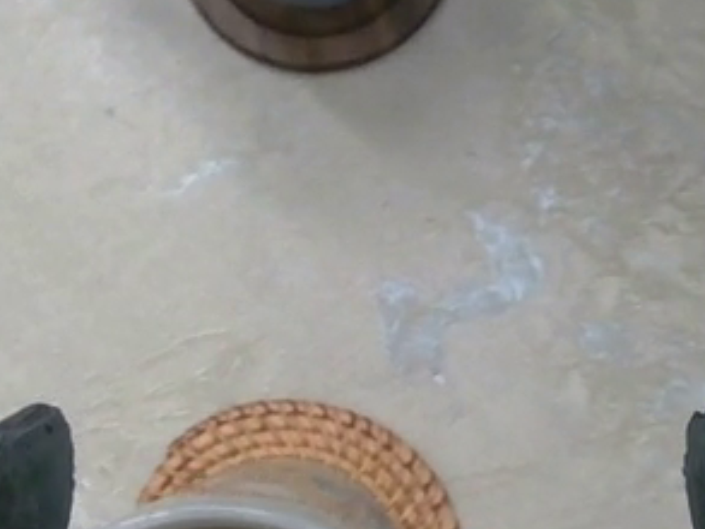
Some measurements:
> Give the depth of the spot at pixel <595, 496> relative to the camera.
~32.7 cm
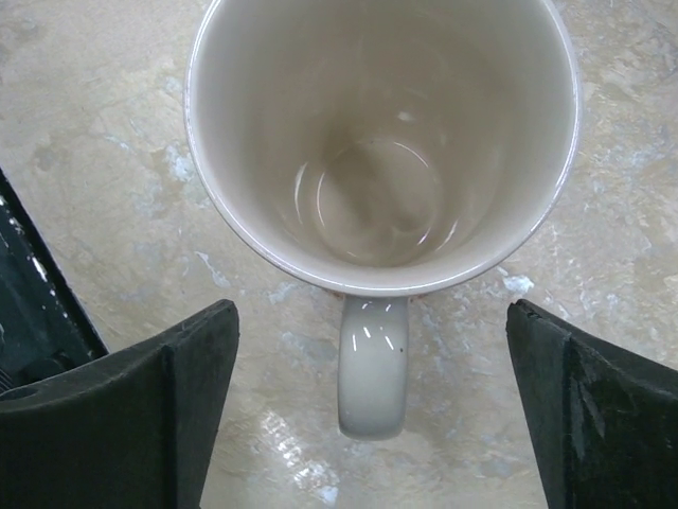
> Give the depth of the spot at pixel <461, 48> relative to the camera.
~13.6 cm
